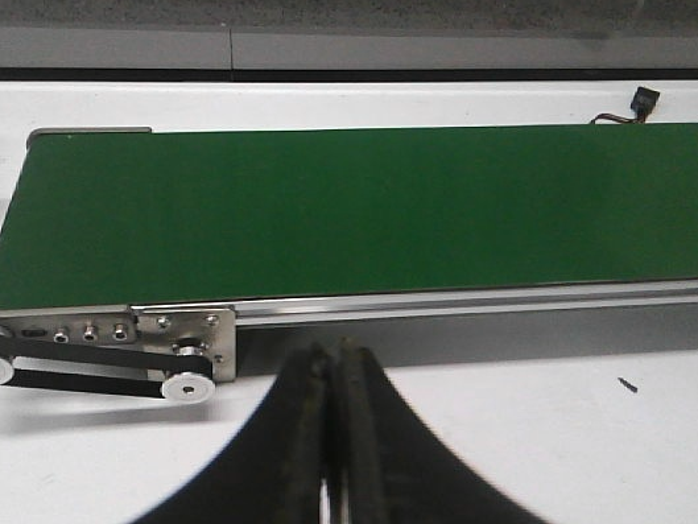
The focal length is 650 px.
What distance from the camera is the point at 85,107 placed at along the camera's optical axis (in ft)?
1.842

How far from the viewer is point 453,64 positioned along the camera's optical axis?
2.113ft

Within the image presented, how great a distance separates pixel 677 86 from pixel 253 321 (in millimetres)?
550

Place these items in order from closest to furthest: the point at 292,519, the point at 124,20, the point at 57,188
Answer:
the point at 292,519
the point at 57,188
the point at 124,20

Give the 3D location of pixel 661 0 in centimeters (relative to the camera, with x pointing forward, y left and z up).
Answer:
(61.1, -28.9, 24.2)

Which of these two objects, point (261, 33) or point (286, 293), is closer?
point (286, 293)

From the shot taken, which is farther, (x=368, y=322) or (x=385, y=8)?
(x=385, y=8)

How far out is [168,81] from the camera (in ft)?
1.990

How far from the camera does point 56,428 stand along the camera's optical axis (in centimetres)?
35.9

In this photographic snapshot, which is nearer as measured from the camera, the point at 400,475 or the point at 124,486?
the point at 400,475

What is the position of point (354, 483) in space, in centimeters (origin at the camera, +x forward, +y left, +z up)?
(7.9, -0.1, -2.6)

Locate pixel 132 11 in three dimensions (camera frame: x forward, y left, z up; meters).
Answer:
(0.549, 0.185, 0.214)

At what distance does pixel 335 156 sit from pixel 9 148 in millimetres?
275

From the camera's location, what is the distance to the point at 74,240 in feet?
1.182

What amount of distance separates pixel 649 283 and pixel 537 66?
1.142 feet

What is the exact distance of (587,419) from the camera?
15.77 inches

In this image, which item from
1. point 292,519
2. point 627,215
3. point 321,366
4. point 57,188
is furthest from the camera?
point 627,215

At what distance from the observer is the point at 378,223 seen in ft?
1.295

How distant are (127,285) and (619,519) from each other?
290 millimetres

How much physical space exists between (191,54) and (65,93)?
118mm

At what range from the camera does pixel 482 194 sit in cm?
42.2

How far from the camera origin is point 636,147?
47.6cm

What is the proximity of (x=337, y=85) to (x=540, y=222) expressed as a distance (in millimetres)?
294
